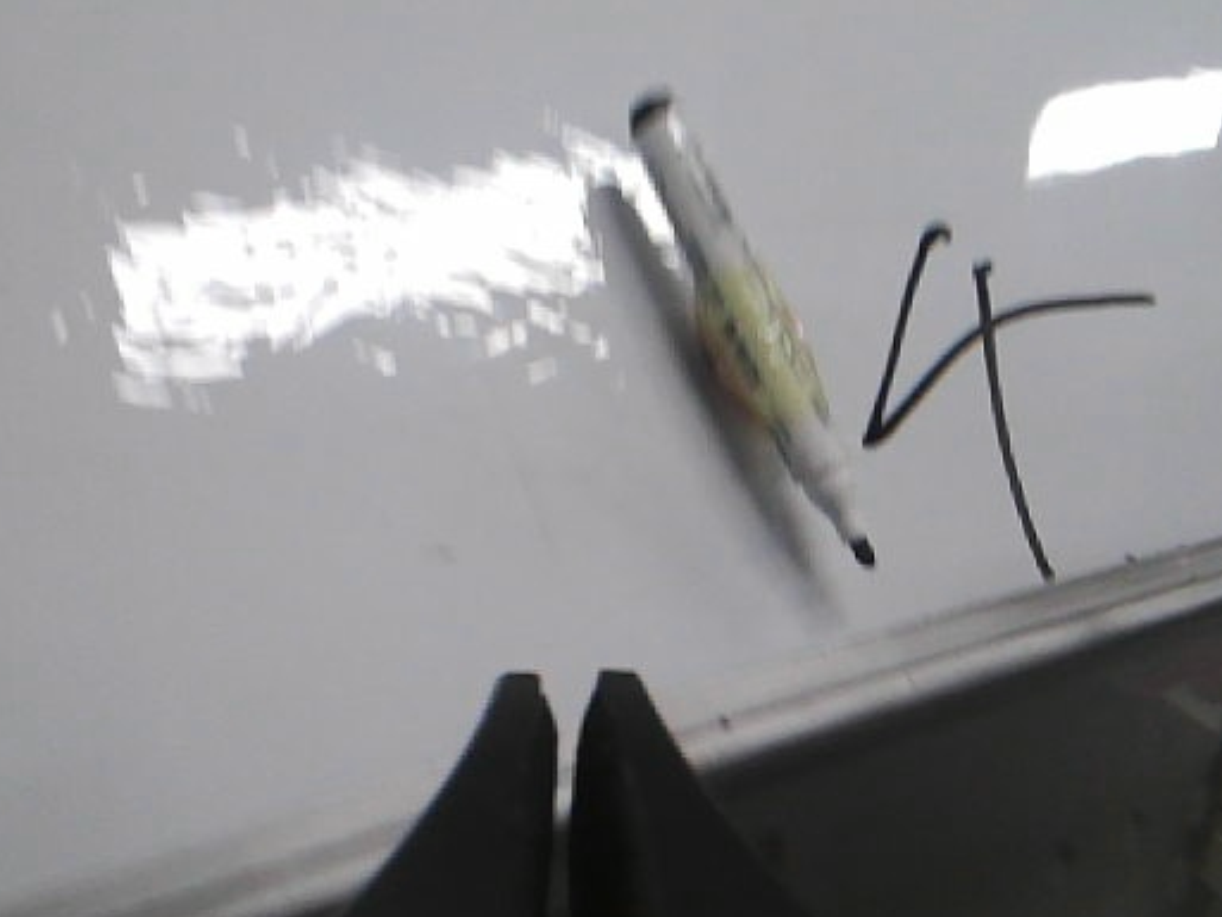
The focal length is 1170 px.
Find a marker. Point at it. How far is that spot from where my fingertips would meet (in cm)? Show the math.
Where the fingertips would meet: pixel (569, 758), depth ≈ 11.6 cm
Marker: pixel (753, 341), depth ≈ 29.7 cm
Forward = object depth - fingertip depth = 29.7 - 11.6 = 18.1 cm
Right of the fingertips ≈ 4.6 cm
Down from the fingertips ≈ -5.4 cm
Straight-line distance = √(forward² + right² + down²) = √(18.1² + 4.6² + (-5.4)²) = 19.4 cm
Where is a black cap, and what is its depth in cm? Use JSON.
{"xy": [644, 115], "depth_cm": 31.1}
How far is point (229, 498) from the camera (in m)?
0.267
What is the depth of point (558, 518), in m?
0.291
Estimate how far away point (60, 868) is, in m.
0.234
